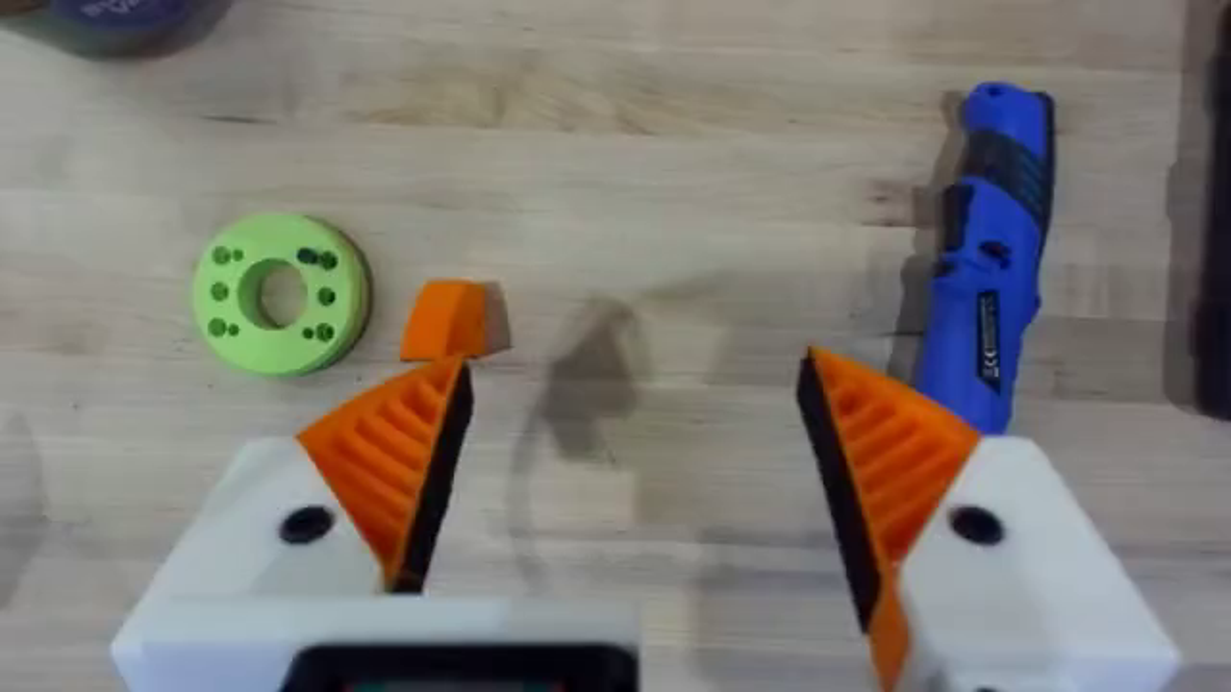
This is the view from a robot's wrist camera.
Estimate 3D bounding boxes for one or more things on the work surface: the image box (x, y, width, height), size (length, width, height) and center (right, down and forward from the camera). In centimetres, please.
small orange block: [400, 279, 87, 82]; [3.7, 2.6, 8.8]; [-8.0, -1.4, 34.9] cm
blue cordless screwdriver: [912, 83, 144, 351]; [17.3, 4.9, 4.6]; [18.9, -4.7, 36.3] cm
green round disc: [192, 213, 177, 162]; [9.0, 8.4, 2.2]; [-17.8, -2.7, 38.5] cm

